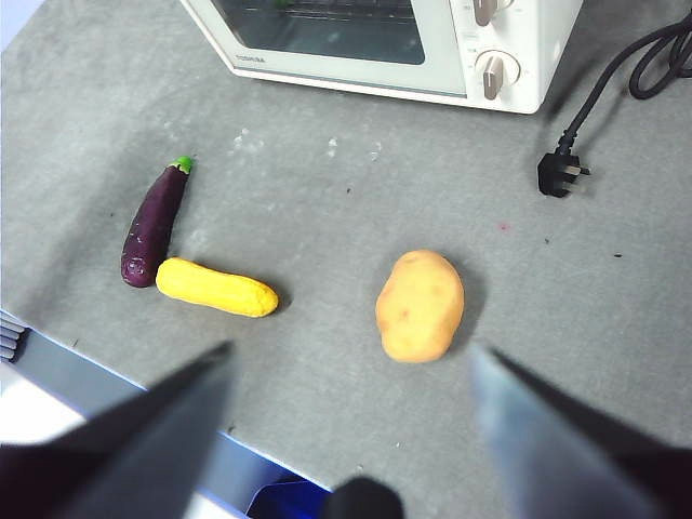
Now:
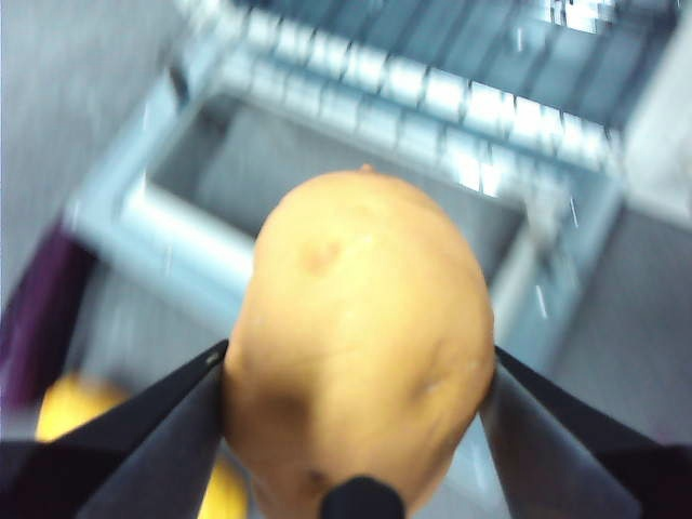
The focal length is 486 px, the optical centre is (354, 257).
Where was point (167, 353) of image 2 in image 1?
[225, 248]
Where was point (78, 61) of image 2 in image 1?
[156, 101]
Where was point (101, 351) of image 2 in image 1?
[186, 255]
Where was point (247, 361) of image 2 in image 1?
moved
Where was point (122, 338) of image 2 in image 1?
[198, 246]
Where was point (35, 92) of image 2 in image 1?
[130, 124]
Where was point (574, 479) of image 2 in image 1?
on the gripper
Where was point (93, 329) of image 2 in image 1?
[180, 244]
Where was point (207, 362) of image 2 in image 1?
on the gripper
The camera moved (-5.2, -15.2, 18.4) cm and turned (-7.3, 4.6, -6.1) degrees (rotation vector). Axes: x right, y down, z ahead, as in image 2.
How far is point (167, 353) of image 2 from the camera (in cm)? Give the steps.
Same point in image 1: (225, 248)
Lens distortion: small
Without the rotation = (225, 248) rotated by (7.3, -4.6, 6.1) degrees = (185, 168)
Shift in y = 168 - 353 = -185 px
Pixels from centre = 168 - 257 = -89 px
Depth = (focal length · move down - pixels from centre · move ahead) / shift = (486 · (-15.2) - (-89) · 18.4) / (-185) = (-7387.2 - (-1637.6)) / (-185) = -5749.6 / (-185) = 31.1 cm
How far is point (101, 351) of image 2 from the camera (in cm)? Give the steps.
Same point in image 1: (186, 255)
Lens distortion: small
Without the rotation = (186, 255) rotated by (7.3, -4.6, 6.1) degrees = (143, 171)
Shift in y = 171 - 351 = -180 px
Pixels from centre = 171 - 257 = -86 px
Depth = (focal length · move down - pixels from centre · move ahead) / shift = (486 · (-15.2) - (-86) · 18.4) / (-180) = (-7387.2 - (-1582.4)) / (-180) = -5804.8 / (-180) = 32.2 cm
